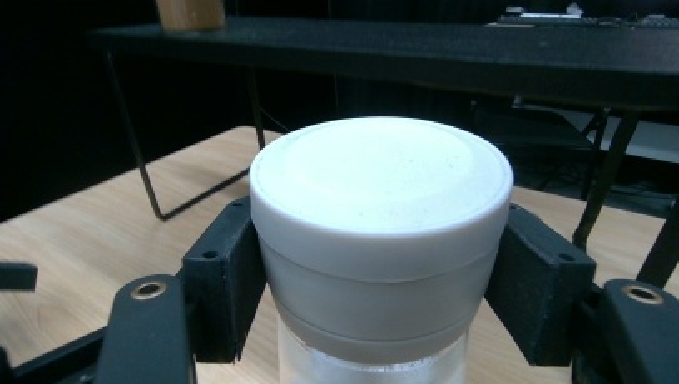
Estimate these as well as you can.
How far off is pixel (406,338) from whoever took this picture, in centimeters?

Approx. 6.9 centimeters.

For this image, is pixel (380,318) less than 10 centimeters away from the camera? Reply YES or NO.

YES.

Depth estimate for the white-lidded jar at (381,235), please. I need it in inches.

Approx. 2.3 inches.

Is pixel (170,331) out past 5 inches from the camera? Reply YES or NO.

NO.

